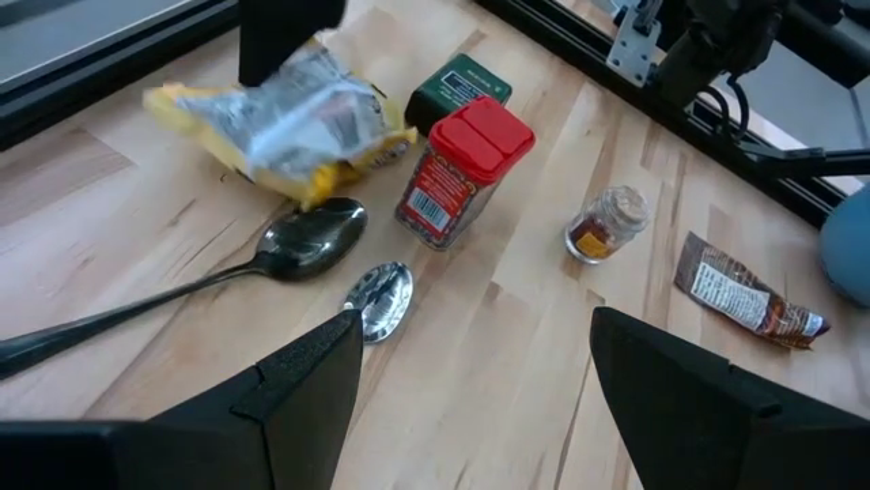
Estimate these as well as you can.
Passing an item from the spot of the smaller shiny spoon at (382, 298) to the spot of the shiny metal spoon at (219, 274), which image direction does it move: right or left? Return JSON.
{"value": "left"}
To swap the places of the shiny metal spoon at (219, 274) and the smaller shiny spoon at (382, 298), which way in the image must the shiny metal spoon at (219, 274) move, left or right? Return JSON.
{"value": "right"}
